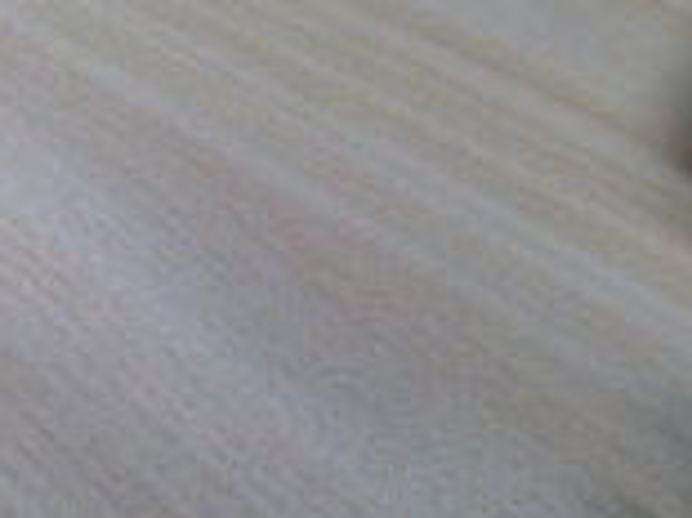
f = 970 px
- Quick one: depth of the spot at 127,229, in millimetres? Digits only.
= 117
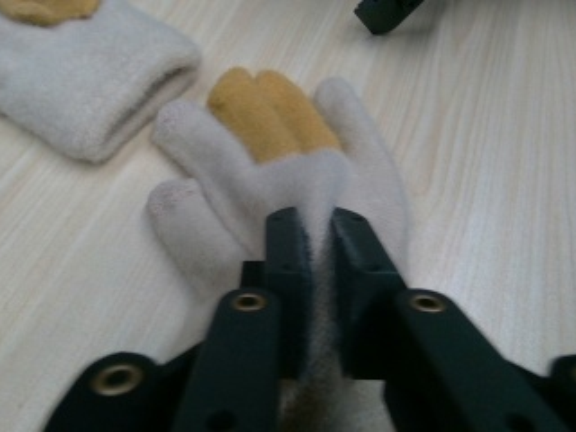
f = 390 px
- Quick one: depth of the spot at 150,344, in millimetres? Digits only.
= 126
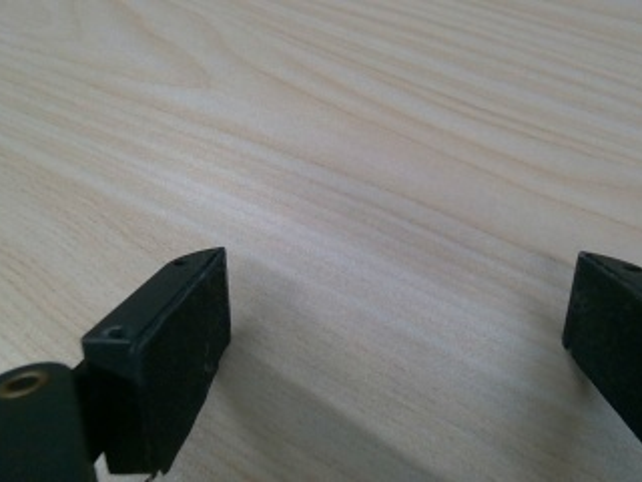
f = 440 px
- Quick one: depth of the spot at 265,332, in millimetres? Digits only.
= 106
